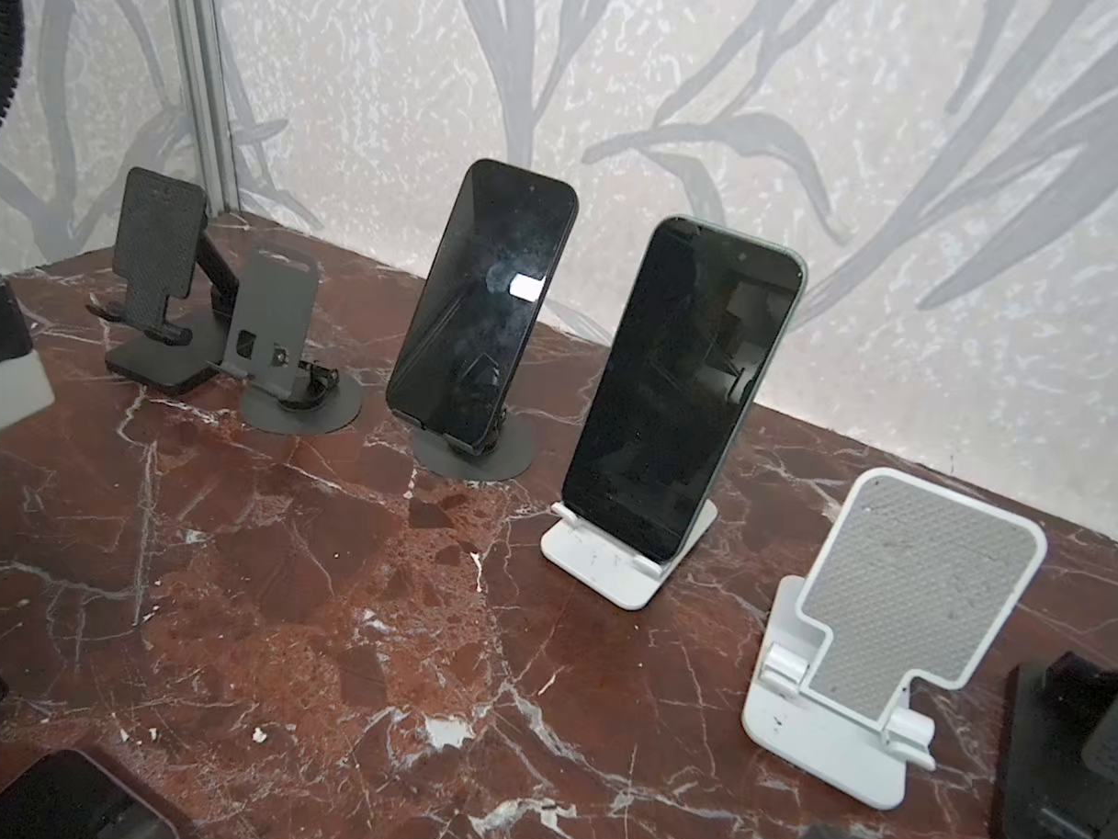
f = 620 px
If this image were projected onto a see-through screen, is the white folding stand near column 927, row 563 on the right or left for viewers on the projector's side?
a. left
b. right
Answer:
b. right
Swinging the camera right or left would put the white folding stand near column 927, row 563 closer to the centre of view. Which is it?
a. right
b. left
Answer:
a. right
